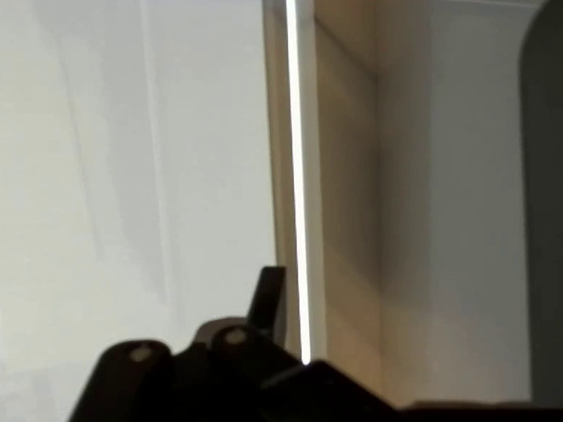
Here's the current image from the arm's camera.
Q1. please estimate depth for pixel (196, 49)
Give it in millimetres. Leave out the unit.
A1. 803

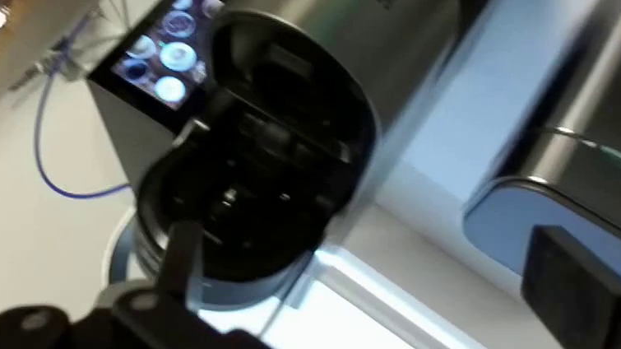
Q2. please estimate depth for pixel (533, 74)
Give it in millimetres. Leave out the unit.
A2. 644

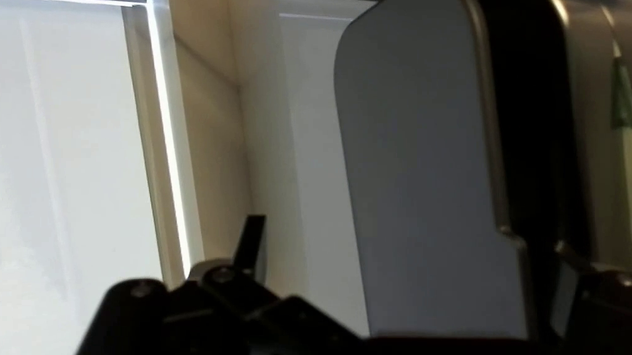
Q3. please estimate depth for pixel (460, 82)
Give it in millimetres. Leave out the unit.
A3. 194

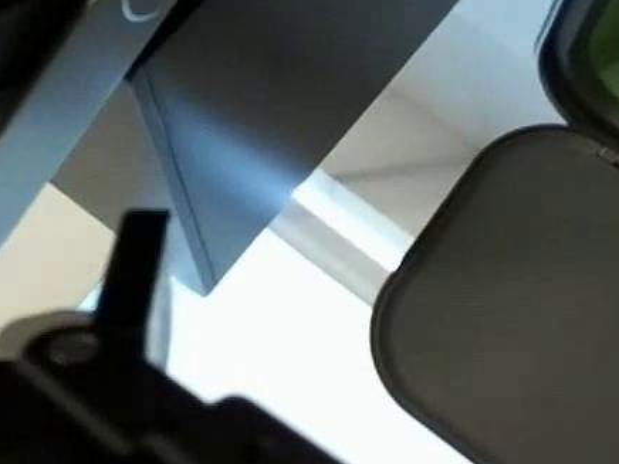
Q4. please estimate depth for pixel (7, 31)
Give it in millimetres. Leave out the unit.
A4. 224

